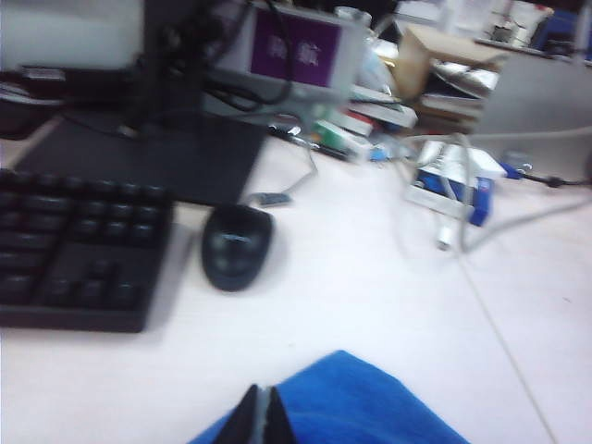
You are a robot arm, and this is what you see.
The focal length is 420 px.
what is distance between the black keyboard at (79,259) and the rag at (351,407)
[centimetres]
Roughly 21.2 cm.
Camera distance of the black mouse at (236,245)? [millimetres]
The black mouse at (236,245) sits about 337 mm away.
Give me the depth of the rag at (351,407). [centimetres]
23.9 cm from the camera.
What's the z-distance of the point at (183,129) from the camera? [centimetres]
It's roughly 53.8 cm from the lens.
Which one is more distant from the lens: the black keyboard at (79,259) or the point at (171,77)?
The farther one is the point at (171,77).
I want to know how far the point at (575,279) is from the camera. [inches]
The camera is 17.5 in from the point at (575,279).
